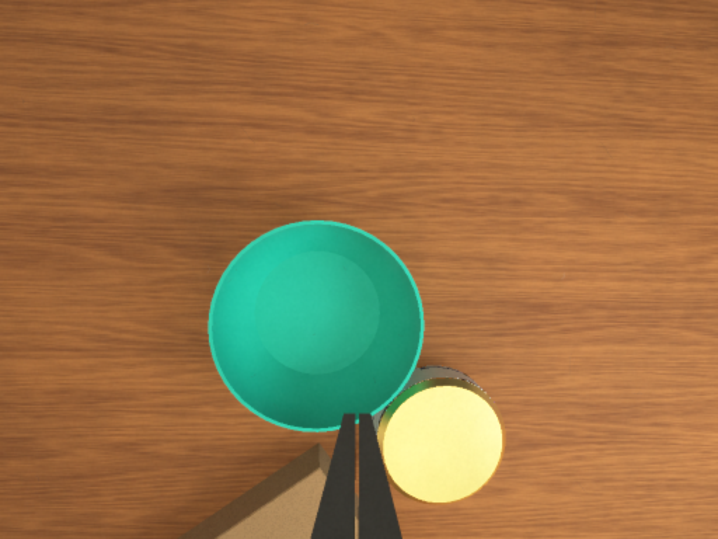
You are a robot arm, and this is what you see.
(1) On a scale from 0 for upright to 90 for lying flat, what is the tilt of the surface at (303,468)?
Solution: 0 degrees
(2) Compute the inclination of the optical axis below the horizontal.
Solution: 82 degrees
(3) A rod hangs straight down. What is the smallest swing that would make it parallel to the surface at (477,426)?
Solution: 90 degrees
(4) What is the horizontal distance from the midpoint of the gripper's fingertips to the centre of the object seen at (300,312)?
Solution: 1.1 cm
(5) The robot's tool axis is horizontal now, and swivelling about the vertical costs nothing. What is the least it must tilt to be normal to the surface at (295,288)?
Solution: 90 degrees
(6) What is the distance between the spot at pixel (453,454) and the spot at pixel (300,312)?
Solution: 13.3 cm
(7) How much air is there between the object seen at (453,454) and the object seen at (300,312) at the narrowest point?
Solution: 1.1 cm
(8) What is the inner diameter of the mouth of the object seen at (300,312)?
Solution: 11.8 cm
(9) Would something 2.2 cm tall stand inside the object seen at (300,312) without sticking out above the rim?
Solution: yes
